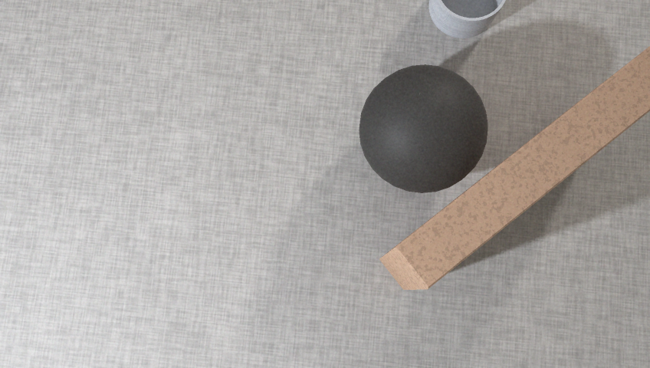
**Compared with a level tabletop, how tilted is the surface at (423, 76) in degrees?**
37 deg

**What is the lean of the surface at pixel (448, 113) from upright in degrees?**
78 deg

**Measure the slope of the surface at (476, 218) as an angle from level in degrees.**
0 deg

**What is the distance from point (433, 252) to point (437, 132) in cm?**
7.2 cm

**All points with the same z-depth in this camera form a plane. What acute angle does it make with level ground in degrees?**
10 deg

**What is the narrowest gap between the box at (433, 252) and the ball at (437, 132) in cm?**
0.6 cm

